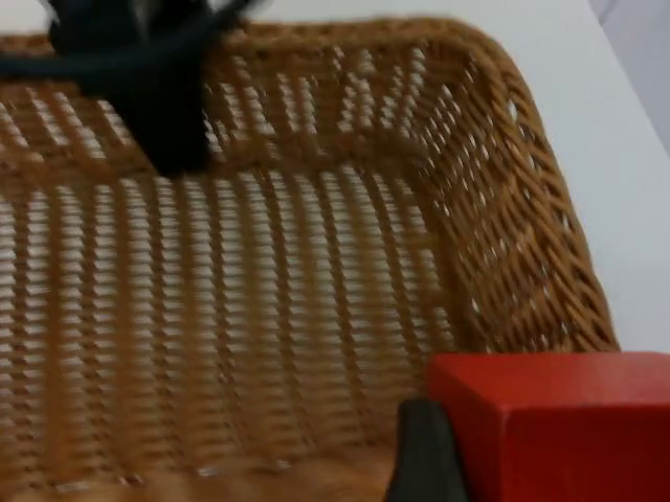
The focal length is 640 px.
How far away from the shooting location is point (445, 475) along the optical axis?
0.085 metres

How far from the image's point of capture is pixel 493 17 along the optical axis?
0.672 metres

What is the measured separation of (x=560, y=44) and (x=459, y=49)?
37.9 cm

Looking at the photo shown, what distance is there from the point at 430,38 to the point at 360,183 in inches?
4.88

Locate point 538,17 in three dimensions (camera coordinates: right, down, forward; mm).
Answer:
(218, -268, 684)

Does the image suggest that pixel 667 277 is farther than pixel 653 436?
Yes

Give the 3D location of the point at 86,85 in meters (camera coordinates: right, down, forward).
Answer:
(-0.079, -0.059, 0.206)

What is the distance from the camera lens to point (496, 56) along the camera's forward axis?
35.2 centimetres

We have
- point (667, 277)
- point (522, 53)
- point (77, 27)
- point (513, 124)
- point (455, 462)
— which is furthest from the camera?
point (522, 53)

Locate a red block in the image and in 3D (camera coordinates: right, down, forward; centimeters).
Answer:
[565, 419], at (3.4, 2.2, 9.5)

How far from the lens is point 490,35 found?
0.663 m

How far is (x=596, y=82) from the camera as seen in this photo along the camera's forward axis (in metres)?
0.663

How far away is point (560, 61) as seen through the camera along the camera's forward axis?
2.182 ft

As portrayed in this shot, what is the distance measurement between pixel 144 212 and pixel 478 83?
0.226 metres

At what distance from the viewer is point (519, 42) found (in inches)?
26.20

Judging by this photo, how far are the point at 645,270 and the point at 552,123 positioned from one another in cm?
16.6

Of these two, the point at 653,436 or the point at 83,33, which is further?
the point at 83,33

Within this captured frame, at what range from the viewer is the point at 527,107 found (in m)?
0.346
